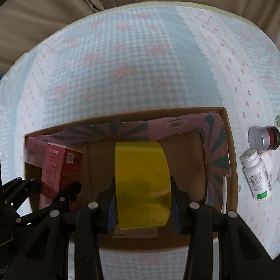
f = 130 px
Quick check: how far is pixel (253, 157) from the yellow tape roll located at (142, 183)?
The distance is about 0.231 m.
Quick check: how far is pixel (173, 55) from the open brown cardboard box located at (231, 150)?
The distance is about 0.244 m.
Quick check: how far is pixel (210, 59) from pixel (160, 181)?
The distance is about 0.310 m.
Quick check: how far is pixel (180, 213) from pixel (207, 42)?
The distance is about 0.391 m.
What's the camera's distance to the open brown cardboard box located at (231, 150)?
0.129 m.
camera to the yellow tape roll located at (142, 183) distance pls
Its depth is about 0.098 m.
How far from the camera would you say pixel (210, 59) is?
The depth is 0.243 m.
